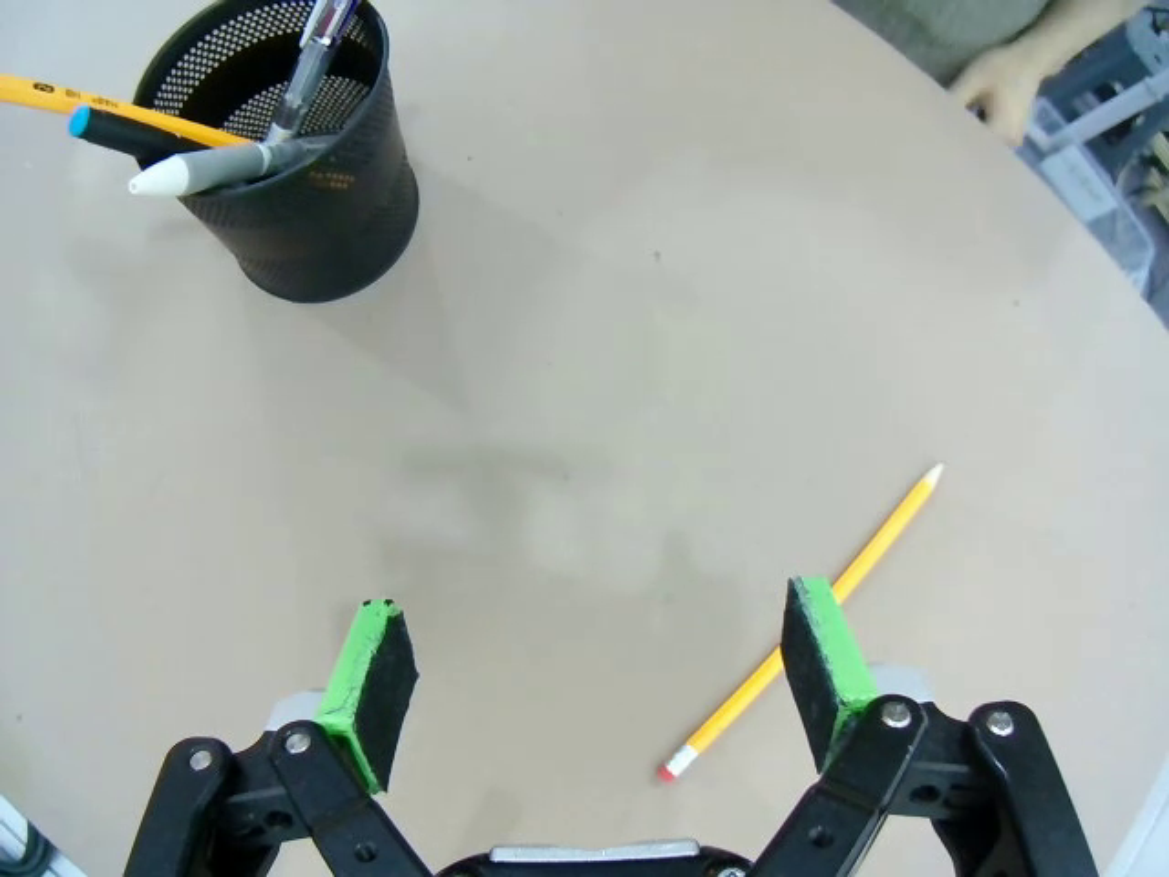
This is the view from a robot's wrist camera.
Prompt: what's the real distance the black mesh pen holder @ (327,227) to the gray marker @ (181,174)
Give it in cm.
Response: 6.2

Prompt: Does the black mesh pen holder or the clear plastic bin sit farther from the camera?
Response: clear plastic bin

